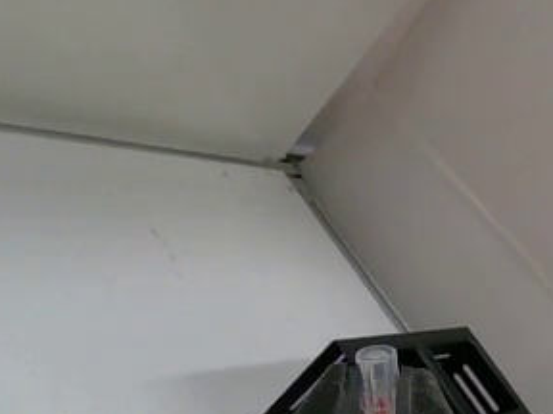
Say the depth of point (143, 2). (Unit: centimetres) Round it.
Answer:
72 cm
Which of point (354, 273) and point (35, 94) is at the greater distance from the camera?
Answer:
Point (354, 273)
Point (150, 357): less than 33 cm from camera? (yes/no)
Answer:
No
